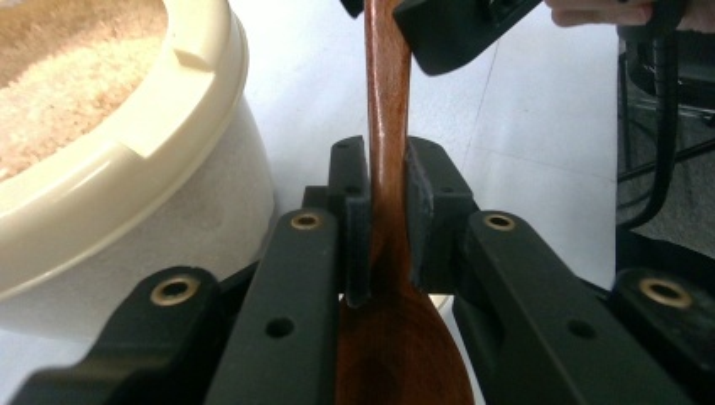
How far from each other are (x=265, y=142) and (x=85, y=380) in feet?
0.912

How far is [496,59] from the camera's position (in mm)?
344

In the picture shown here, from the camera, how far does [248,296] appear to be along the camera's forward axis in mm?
60

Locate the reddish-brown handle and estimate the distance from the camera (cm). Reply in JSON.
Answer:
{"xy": [387, 127], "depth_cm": 9.9}

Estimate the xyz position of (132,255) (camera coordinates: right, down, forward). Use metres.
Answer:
(-0.090, 0.022, 0.145)

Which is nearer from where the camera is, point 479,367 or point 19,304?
point 479,367

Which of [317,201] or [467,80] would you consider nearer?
[317,201]

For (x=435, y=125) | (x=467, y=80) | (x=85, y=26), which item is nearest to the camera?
(x=85, y=26)

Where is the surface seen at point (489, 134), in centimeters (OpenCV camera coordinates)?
(10.9, -5.5, 29.7)

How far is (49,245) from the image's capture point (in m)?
0.109

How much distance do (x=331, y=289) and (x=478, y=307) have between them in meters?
0.035

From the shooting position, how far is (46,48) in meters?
0.196

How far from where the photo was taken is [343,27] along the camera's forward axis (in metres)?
0.391

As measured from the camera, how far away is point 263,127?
320 mm

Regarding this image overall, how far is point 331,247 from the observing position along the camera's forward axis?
7.3 cm

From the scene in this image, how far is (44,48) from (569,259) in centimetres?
33.2

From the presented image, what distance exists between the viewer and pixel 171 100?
0.420ft

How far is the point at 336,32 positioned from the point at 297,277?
37.5 cm
